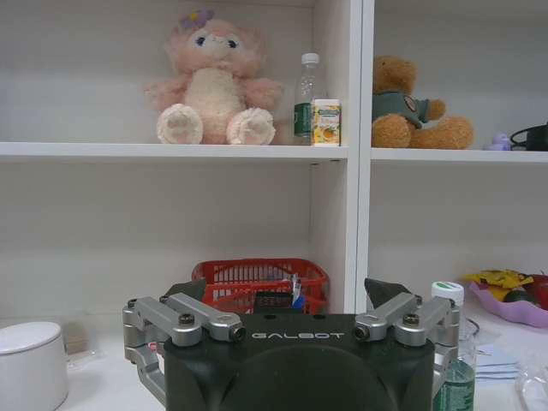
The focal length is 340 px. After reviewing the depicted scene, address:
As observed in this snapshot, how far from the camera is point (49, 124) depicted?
2.252ft

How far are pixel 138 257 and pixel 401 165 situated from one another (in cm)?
59.5

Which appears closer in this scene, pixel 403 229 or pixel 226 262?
pixel 226 262

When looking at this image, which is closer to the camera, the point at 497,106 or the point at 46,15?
the point at 46,15

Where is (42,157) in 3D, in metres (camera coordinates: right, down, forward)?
(-0.340, -0.076, 0.495)

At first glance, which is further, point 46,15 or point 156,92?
point 46,15

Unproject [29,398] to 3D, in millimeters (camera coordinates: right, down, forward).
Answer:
(-288, 229, 398)

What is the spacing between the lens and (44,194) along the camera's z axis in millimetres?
696

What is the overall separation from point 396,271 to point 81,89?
814 millimetres

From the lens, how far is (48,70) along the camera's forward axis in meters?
0.678

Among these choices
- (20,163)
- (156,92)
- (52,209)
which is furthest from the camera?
(52,209)

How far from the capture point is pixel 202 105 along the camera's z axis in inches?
22.85

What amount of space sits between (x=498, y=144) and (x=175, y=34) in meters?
0.662

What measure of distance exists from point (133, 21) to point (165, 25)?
6.6cm

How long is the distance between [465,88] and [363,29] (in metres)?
0.426

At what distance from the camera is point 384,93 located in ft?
2.166

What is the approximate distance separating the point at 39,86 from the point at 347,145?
24.78 inches

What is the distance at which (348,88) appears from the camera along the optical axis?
1.725 ft

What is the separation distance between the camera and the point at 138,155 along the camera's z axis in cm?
48.7

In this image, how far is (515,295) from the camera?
2.287ft

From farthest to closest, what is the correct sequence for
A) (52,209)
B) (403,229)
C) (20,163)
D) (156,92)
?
(403,229), (52,209), (20,163), (156,92)

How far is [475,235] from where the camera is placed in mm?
827

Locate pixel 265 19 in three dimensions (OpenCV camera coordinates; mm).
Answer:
(-10, -409, 720)
